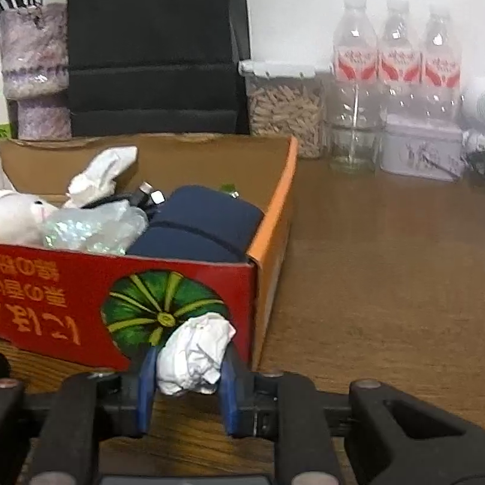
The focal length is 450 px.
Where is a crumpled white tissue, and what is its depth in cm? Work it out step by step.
Location: (195, 352)
Edges: (179, 395), (207, 313)
Size in pixels = √((207 − 179)² + (395 − 313)²) = 87 px
Real size ≈ 2.7 cm
Distance from the camera = focal length × real size / size in pixels = 450 × 2.7 / 87 = 14.0 cm
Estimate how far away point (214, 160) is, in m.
0.39
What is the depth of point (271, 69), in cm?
51.6
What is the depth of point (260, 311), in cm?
19.3
